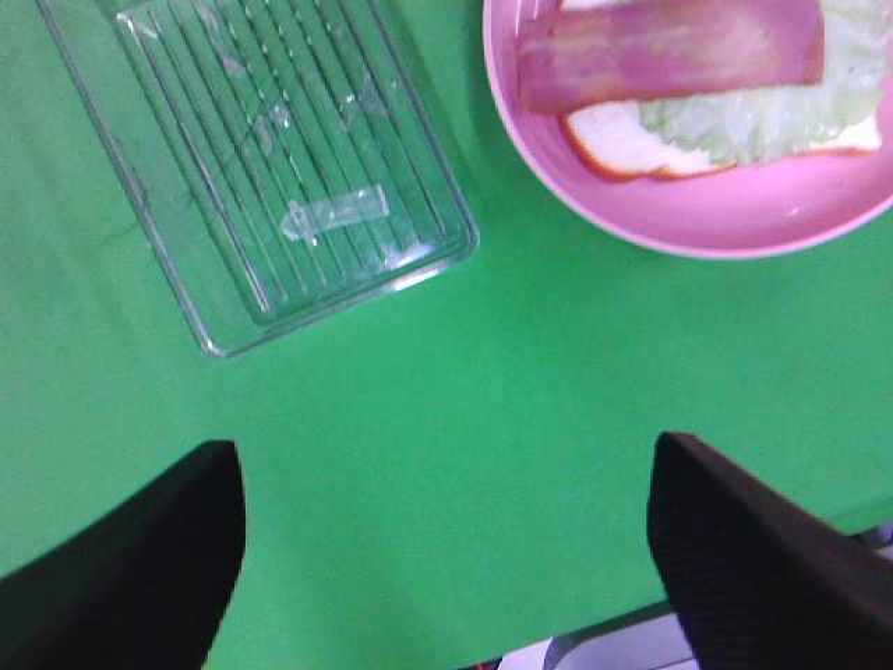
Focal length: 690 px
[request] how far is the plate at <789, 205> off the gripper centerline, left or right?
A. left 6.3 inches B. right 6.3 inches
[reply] B.
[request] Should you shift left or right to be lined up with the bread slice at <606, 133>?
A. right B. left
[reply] A.
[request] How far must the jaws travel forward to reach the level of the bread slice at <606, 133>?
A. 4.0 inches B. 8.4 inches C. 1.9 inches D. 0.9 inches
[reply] B.
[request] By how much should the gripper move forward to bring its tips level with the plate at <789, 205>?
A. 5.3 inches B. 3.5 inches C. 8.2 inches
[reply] C.
